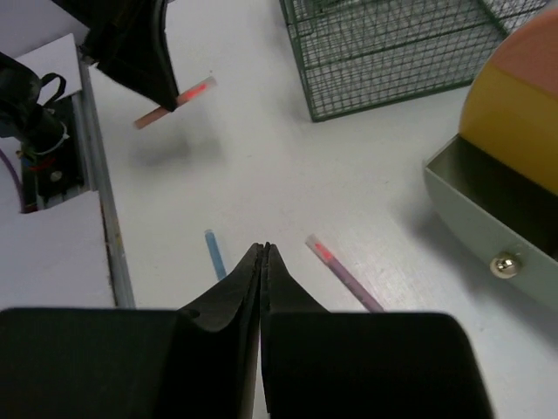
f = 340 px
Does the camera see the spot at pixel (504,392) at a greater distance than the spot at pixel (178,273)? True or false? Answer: False
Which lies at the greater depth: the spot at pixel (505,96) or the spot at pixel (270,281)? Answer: The spot at pixel (505,96)
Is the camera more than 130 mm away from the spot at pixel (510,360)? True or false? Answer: True
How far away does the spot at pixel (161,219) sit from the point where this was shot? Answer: 459 mm
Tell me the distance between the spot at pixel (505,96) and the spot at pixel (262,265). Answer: 248 mm
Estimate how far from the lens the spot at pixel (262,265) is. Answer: 117 mm
